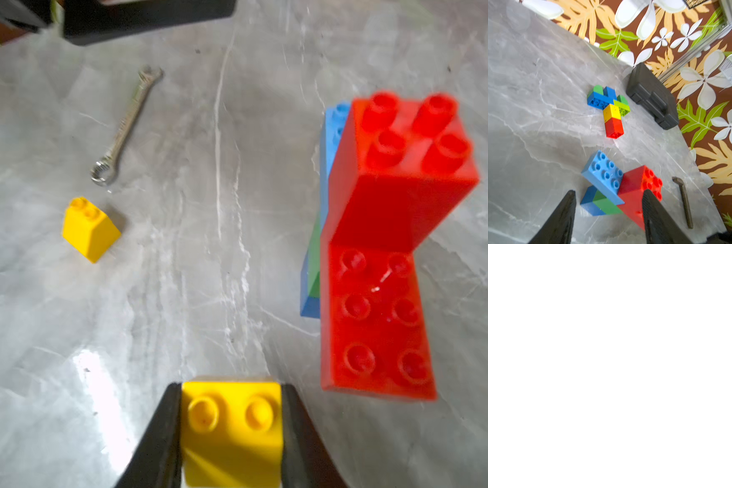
Checking the loose yellow brick seen at (92, 231) against the held yellow brick seen at (231, 429), the one with less depth is the held yellow brick.
From where the picture was taken, point (262, 43) is about 36 cm away.
From the look of it, point (325, 248) is 12 cm from the camera.
The Euclidean distance from the held yellow brick seen at (231, 429) to point (14, 93) measures 45 cm.
